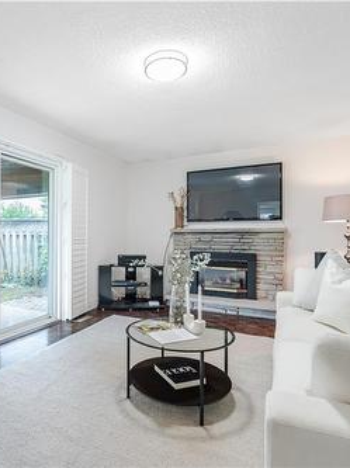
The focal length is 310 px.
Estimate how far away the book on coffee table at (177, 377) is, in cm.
209.2
